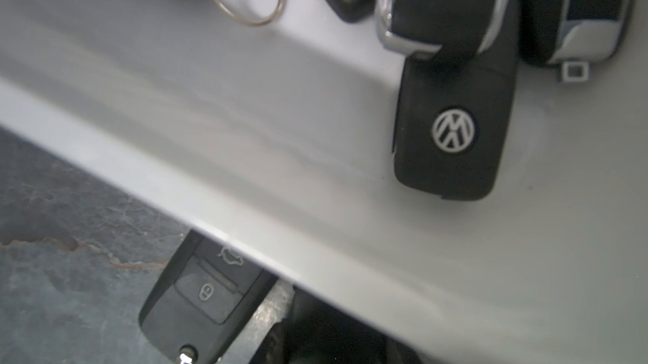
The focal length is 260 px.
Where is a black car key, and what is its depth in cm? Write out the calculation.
Position in the image: (211, 288)
Opposite edges: (159, 277), (241, 329)
Size in pixels = √((241 - 159)² + (329 - 277)²) = 97 px
Physical size ≈ 3.3 cm
Depth = focal length · physical size / size in pixels = 260 · 3.3 / 97 = 8.8 cm
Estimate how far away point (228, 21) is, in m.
0.102
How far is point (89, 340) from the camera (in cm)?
10.7
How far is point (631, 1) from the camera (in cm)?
7.5
